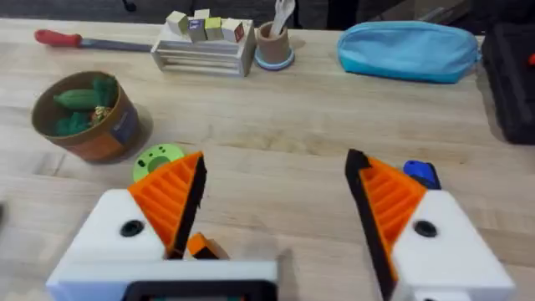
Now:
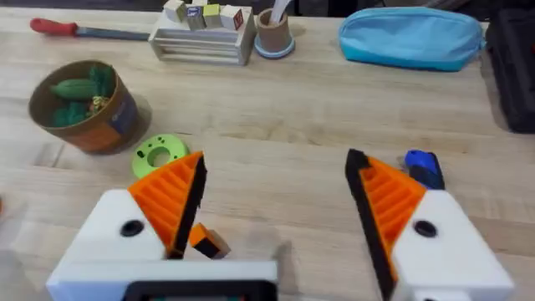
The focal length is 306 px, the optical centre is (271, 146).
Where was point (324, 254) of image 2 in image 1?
[324, 264]
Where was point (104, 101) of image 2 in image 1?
[106, 111]
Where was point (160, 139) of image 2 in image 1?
[160, 148]
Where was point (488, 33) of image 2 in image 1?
[483, 46]
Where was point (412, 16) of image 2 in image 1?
[409, 29]
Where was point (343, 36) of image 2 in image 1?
[342, 48]
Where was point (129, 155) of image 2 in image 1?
[129, 165]
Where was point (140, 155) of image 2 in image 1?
[140, 164]
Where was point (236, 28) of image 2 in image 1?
[237, 41]
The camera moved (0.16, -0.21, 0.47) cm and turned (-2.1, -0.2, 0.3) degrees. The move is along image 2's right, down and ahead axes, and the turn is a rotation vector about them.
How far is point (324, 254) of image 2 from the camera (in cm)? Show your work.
In image 1: (324, 264)
Lens distortion: small
Corrected for the turn = (324, 264) rotated by (2.1, 0.2, -0.3) degrees = (325, 251)
Parallax in y = 251 - 254 = -3 px, too small to triangulate
Depth ≈ 41.7 cm
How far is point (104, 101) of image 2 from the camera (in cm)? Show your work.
In image 1: (106, 111)
Lens distortion: small
Corrected for the turn = (106, 111) rotated by (2.1, 0.2, -0.3) degrees = (106, 101)
Parallax in x = 106 - 104 = 2 px, too small to triangulate
Depth ≈ 47.4 cm
